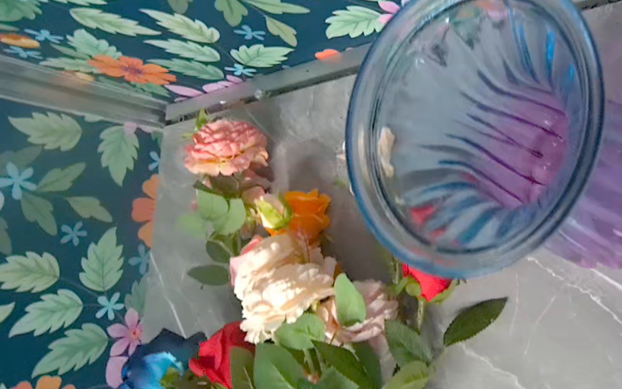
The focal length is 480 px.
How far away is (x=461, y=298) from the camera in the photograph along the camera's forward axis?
0.38 m

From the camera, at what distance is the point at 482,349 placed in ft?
1.19

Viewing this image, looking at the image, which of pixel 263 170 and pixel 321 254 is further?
pixel 263 170

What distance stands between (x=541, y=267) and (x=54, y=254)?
638 millimetres

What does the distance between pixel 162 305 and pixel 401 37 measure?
58.4cm

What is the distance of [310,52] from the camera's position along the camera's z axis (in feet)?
1.82

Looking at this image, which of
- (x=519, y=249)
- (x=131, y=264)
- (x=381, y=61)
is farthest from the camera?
(x=131, y=264)

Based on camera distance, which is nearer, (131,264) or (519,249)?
(519,249)

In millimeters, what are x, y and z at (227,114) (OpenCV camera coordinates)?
(-94, -95, 660)

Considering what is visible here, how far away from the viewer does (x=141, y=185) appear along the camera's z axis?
83.1 centimetres

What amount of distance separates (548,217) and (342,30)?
40.7 cm

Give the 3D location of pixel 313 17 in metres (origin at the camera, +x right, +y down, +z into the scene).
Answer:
(0.005, -0.163, 0.484)

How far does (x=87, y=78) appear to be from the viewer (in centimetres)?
74.2

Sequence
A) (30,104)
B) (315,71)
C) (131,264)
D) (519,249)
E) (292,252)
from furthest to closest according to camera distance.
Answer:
1. (131,264)
2. (30,104)
3. (315,71)
4. (292,252)
5. (519,249)

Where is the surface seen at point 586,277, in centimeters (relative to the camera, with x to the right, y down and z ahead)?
(19.4, 5.9, 30.6)

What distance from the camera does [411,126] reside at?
0.18 m

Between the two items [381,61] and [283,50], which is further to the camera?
[283,50]

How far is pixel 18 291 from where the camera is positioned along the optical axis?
74.0 cm

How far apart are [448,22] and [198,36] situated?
17.22 inches

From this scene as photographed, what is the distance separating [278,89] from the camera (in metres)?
0.60

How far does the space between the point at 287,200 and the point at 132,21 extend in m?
0.23

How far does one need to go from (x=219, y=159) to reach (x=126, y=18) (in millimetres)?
157

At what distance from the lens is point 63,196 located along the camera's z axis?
77.1 centimetres
